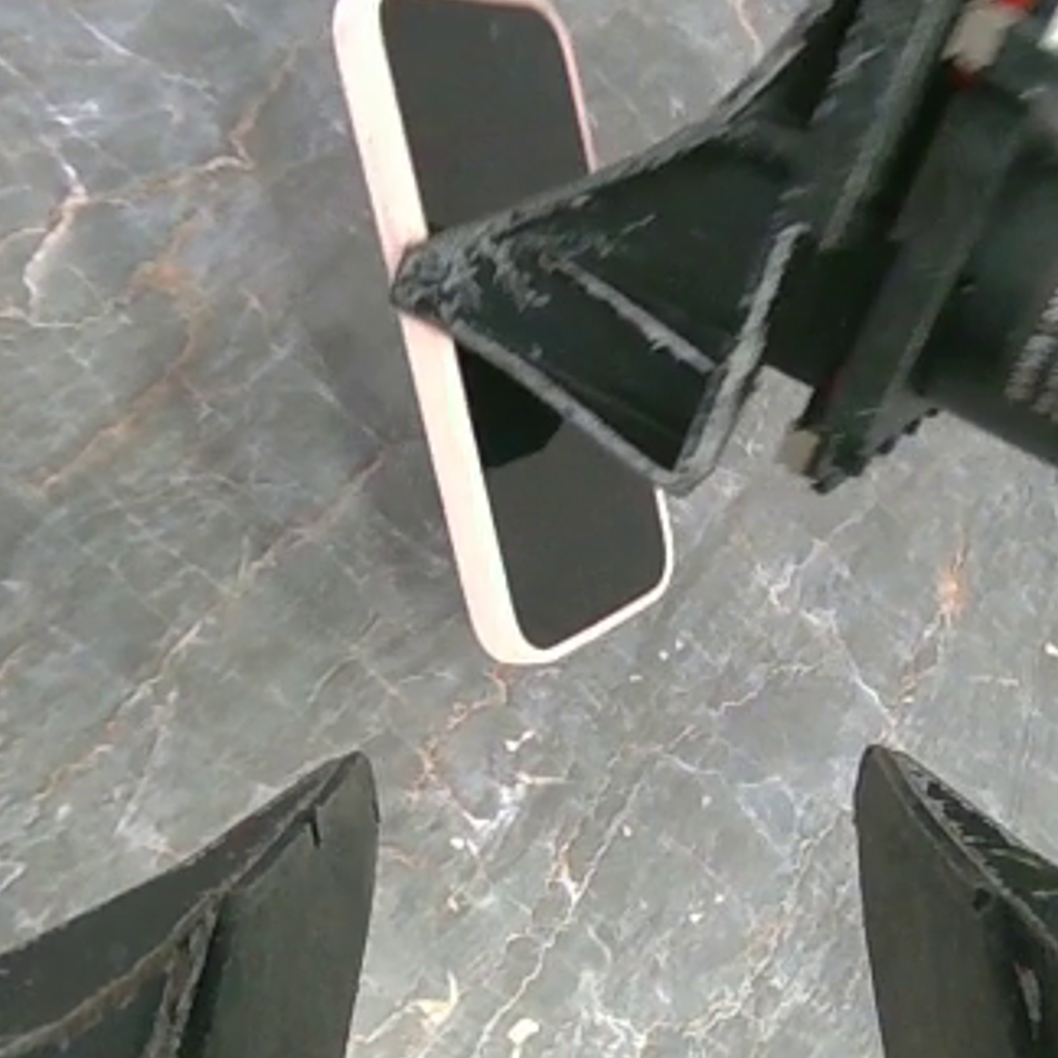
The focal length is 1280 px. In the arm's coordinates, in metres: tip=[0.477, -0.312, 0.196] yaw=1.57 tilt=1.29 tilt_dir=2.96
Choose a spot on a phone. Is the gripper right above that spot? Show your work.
Phone: pixel (475, 125)
Going straight down, the gripper lands at: (210, 934)
Error right in the picture ≈ 0.014 m
Error up in the picture ≈ 0.165 m
Picture right, in the arm's axes = (cos(yaw), sin(yaw)) = (cos(1.57), sin(1.57)) = (0.001, 1.000)
Picture up, in the arm's axes = (-sin(yaw), cos(yaw)) = (-1.000, 0.001)
Move = error right × picture right + error up × picture up = 0.014 × (0.001, 1.000) + 0.165 × (-1.000, 0.001) = (-0.165, 0.014) m
Target = tip + move = (0.477, -0.312) + (-0.165, 0.014) = (0.312, -0.298) m
Length of the move = √((-0.165)² + 0.014²) = 0.166 m
Lined up (within 0.02 m)? 0.166 ≥ 0.02, so no
